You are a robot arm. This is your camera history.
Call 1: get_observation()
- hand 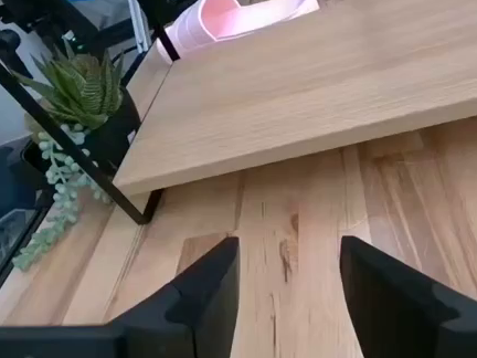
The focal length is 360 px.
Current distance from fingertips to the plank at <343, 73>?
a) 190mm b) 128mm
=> a
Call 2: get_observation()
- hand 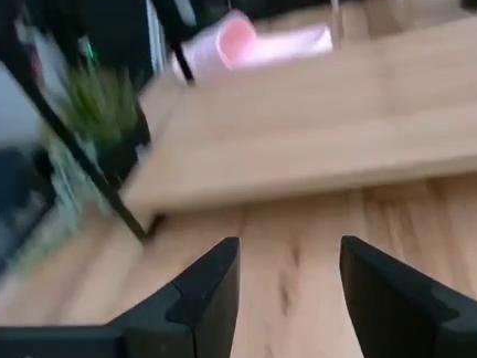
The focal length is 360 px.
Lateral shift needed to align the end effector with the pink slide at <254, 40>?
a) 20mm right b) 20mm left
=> b
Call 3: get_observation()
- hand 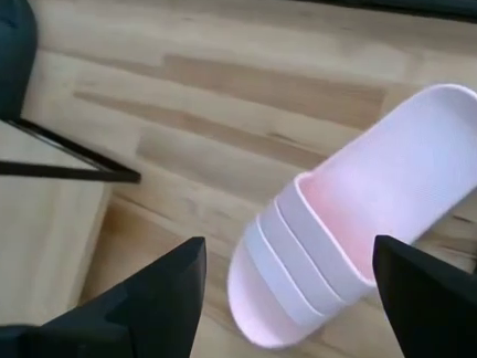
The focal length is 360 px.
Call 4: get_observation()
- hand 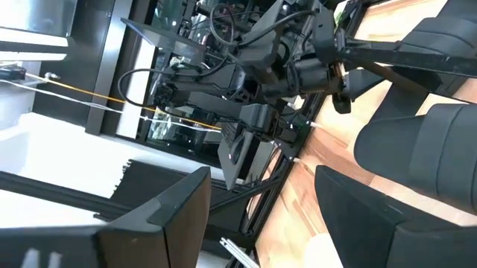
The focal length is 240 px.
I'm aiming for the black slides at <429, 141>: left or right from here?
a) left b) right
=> b
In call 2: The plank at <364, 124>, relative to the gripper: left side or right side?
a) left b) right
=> b
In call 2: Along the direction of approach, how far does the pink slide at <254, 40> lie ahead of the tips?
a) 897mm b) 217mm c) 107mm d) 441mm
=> d
